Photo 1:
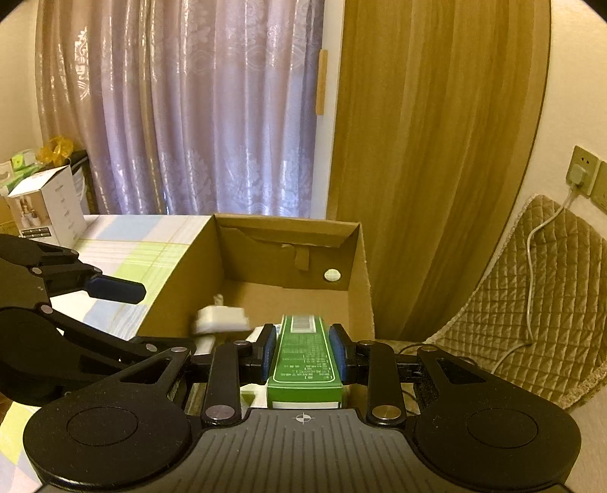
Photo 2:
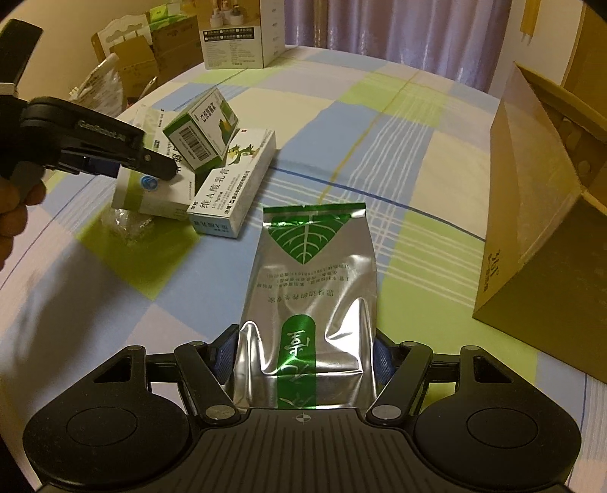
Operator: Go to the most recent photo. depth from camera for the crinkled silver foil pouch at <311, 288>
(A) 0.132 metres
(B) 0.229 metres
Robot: A
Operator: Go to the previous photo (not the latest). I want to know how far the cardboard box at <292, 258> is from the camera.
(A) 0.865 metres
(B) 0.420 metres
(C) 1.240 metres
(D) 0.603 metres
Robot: B
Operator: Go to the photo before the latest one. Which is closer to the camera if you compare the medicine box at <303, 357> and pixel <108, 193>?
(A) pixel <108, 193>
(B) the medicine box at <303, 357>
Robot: B
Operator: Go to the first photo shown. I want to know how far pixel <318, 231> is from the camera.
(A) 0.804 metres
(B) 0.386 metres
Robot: B
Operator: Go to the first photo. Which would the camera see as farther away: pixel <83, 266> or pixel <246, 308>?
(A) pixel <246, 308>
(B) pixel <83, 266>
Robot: A
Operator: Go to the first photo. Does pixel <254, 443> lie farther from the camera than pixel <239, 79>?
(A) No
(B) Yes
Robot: A
